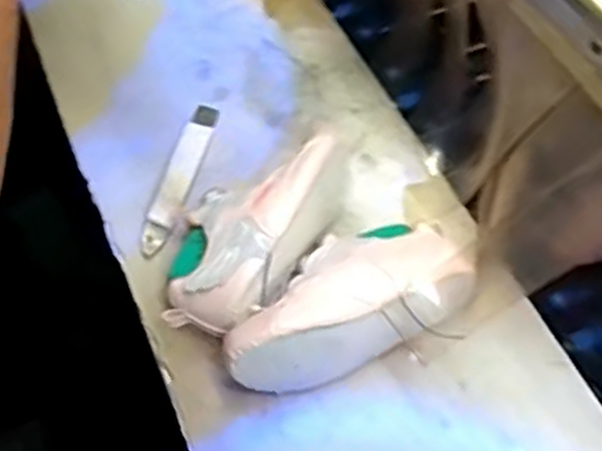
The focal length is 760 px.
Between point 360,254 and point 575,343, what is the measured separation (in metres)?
0.22

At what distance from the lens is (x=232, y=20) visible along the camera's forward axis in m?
0.79

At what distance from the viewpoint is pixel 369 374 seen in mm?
601

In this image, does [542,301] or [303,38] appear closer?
[542,301]

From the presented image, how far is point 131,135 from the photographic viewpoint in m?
0.69

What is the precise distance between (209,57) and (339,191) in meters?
0.20

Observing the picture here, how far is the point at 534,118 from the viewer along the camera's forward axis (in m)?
0.55

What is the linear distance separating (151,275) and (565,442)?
1.097ft

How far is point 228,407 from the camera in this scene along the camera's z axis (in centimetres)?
58.8

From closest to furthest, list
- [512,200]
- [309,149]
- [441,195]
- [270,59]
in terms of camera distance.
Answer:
1. [512,200]
2. [309,149]
3. [441,195]
4. [270,59]

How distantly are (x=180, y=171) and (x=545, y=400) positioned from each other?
1.127 feet

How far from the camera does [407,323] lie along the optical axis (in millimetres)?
588

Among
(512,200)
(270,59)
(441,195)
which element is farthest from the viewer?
(270,59)

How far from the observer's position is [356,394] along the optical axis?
1.942 ft

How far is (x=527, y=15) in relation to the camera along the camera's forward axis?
1.793ft

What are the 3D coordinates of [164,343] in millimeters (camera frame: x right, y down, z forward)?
(-112, 95, 610)

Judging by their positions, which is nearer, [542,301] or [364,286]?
[364,286]

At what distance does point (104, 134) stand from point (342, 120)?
8.96 inches

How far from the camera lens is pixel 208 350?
61.2 centimetres

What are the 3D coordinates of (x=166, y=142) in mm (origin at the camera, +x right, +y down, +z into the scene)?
(-127, -78, 696)

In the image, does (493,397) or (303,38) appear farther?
(303,38)

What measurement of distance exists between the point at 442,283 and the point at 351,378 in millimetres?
100

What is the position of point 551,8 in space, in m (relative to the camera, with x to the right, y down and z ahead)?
(0.158, -0.141, 0.514)
